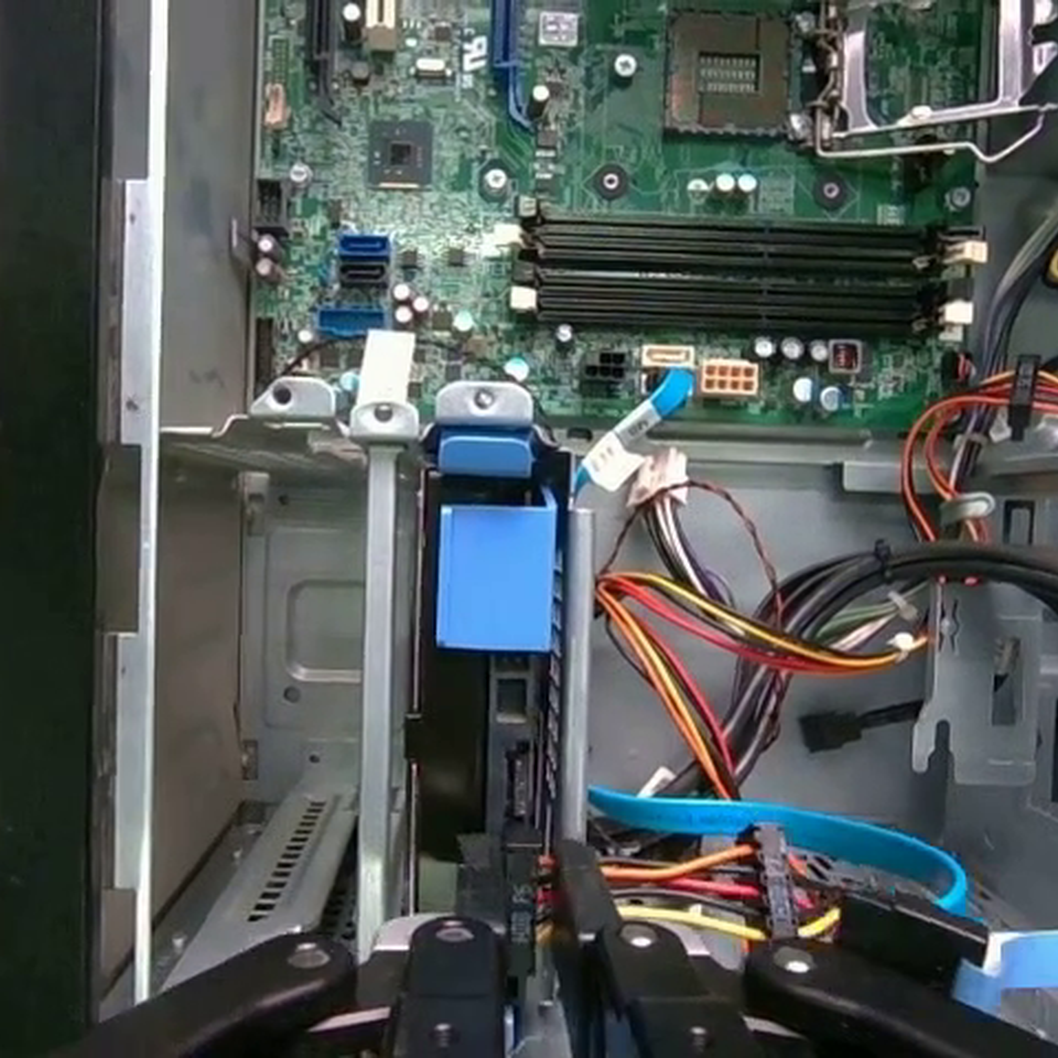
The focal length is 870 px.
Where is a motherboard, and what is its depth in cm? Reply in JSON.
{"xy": [583, 192], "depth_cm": 29.3}
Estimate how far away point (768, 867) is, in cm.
15.9
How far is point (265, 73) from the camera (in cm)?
29.1
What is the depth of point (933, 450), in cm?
29.6
